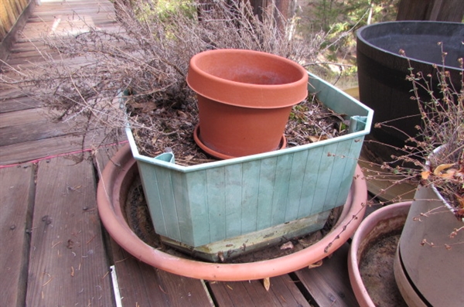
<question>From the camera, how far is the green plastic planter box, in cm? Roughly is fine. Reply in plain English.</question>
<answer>The image puts the green plastic planter box at a depth of 67 centimeters.</answer>
